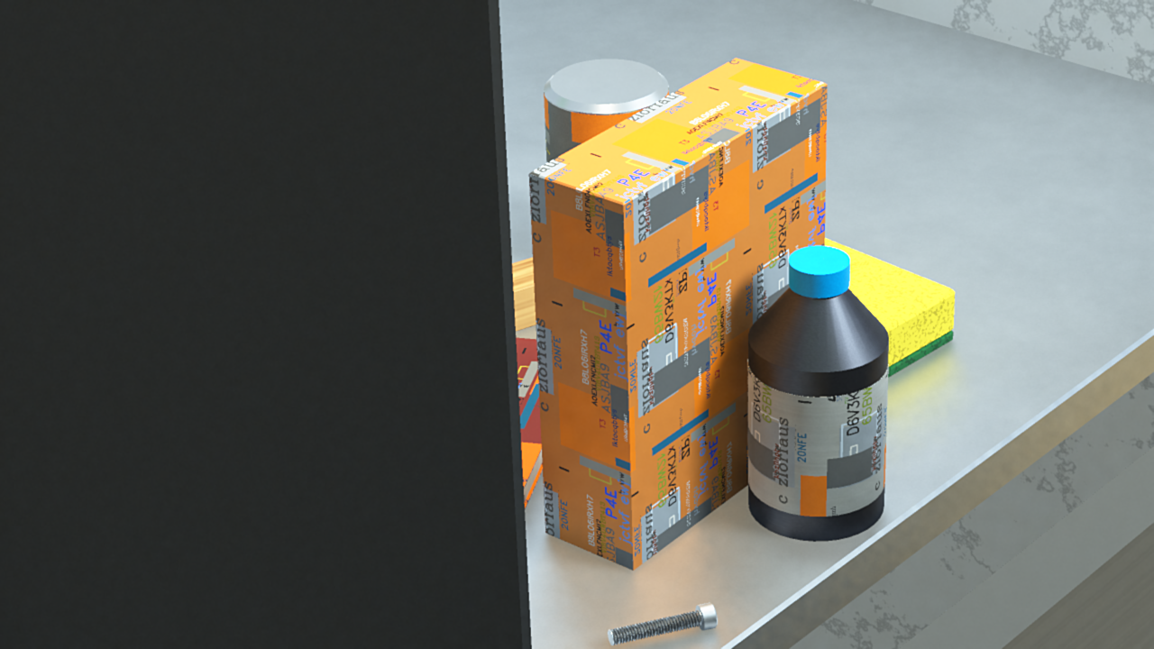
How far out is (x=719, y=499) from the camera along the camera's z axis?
1.35m

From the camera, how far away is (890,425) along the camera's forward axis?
4.644ft

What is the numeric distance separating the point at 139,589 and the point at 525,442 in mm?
407

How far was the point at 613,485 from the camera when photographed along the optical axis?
1.29 m

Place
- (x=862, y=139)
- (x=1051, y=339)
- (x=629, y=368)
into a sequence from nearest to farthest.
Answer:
(x=629, y=368)
(x=1051, y=339)
(x=862, y=139)

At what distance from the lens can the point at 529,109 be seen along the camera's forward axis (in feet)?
5.86

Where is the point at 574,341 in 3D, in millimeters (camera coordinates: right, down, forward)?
(-1, 8, 1262)

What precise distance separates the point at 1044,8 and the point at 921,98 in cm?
12.0

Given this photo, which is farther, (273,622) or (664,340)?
(664,340)

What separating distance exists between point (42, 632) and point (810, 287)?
1.390 ft

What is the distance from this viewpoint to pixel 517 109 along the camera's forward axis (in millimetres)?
1788

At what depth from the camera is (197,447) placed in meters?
0.96

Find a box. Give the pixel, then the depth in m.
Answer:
[665,299], 1.254 m

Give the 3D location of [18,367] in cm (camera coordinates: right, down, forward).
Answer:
(-20.7, 1.6, 97.6)

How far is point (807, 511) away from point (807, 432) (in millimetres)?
46

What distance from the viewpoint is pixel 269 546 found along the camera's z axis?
38.18 inches

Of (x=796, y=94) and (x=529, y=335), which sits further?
(x=529, y=335)

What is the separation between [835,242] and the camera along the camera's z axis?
160.3cm
